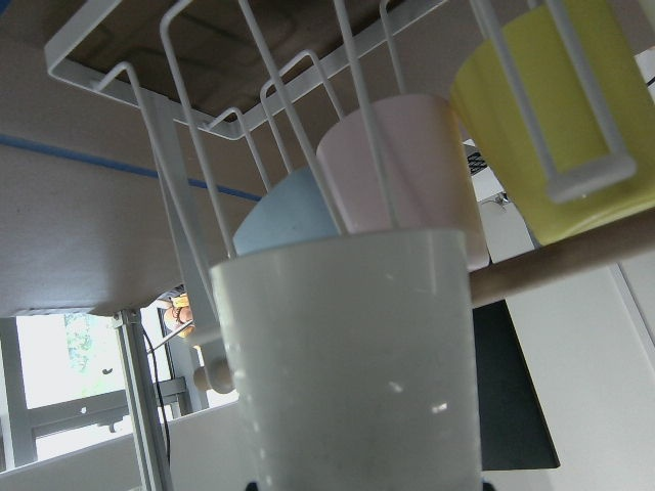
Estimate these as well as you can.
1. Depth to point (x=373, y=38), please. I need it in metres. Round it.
About 0.28m
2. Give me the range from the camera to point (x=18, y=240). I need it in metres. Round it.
About 0.42m
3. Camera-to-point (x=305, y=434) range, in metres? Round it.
About 0.10m
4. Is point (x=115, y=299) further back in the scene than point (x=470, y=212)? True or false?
True
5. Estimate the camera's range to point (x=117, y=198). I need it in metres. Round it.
About 0.39m
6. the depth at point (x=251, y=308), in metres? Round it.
About 0.10m
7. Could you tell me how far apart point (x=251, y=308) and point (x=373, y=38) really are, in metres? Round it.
About 0.22m
